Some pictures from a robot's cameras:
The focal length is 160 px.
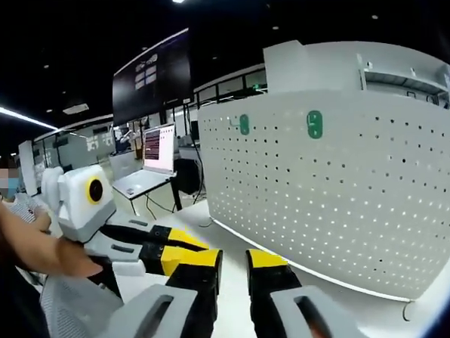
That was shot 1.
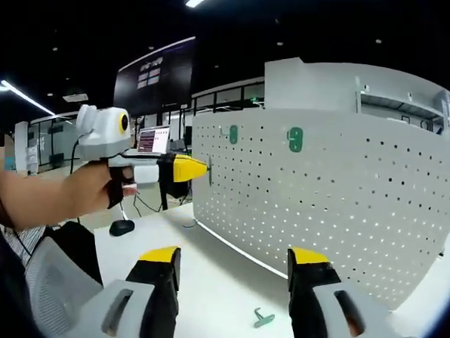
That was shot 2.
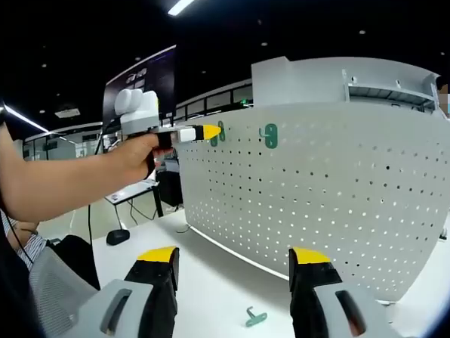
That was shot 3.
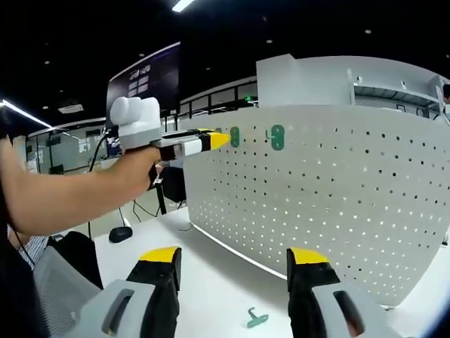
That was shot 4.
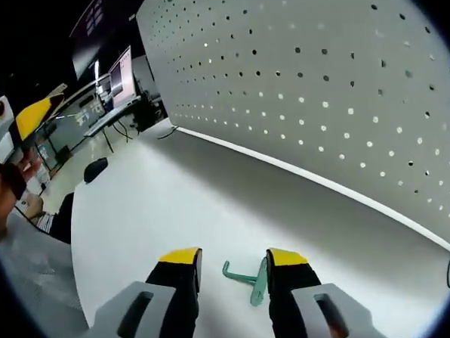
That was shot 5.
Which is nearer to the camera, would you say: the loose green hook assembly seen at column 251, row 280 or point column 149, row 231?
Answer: The loose green hook assembly seen at column 251, row 280
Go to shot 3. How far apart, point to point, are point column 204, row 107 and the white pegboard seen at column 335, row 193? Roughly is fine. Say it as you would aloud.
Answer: Four hundred eighty-four centimetres
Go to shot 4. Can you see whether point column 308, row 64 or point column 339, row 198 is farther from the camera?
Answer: Point column 308, row 64
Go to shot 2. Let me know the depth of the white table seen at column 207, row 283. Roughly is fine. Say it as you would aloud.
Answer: Twenty-nine centimetres
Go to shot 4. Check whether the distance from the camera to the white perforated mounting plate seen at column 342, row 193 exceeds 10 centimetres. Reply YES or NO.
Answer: YES
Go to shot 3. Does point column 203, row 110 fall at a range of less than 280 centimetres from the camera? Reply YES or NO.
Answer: NO
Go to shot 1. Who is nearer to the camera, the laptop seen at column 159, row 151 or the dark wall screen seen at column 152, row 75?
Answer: The dark wall screen
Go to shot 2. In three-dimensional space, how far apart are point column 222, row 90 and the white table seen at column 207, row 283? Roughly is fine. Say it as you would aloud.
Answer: Four hundred seventy-four centimetres
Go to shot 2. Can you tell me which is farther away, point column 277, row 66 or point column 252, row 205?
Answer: Point column 277, row 66
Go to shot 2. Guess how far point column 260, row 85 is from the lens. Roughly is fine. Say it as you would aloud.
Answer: Three hundred fifty-four centimetres
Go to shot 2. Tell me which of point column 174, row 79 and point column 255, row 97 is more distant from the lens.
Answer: Point column 255, row 97
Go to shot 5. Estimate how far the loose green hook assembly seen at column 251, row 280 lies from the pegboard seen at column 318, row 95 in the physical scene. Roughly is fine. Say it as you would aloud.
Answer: Eighteen centimetres
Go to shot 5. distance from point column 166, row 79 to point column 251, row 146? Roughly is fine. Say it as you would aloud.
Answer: Twenty-five centimetres
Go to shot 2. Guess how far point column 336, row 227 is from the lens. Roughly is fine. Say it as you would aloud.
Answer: Twenty-two centimetres
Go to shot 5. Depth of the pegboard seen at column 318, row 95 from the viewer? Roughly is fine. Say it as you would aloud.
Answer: Twelve centimetres
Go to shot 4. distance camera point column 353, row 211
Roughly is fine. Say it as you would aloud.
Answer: Eighteen centimetres
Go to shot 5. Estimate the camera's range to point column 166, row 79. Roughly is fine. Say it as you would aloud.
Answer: Thirty centimetres
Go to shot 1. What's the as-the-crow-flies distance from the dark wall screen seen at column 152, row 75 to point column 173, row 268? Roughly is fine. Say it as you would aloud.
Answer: Seventy-five centimetres
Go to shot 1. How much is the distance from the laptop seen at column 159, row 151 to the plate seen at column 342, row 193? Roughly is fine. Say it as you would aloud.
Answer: Seventy-nine centimetres
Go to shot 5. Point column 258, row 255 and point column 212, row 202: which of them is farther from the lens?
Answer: Point column 212, row 202
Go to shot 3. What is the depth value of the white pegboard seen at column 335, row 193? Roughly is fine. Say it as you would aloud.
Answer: Twenty-one centimetres
